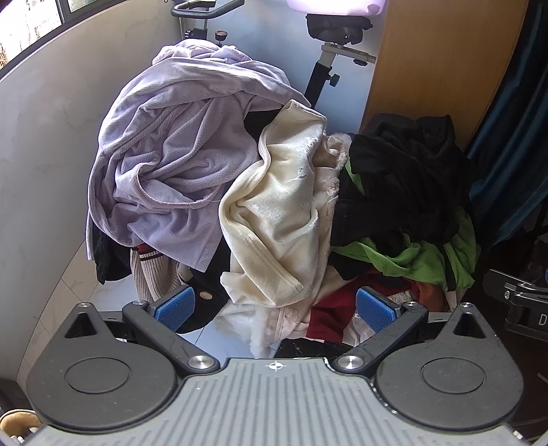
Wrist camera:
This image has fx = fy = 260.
the spot at pixel (386,245) depth value: 0.418 m
farther from camera (the spot at pixel (345,16) vs the spot at pixel (139,293)): The spot at pixel (345,16)
camera-nearest of the spot at pixel (117,206) and the spot at pixel (90,109): The spot at pixel (117,206)
camera range to the spot at pixel (489,234): 0.457 m
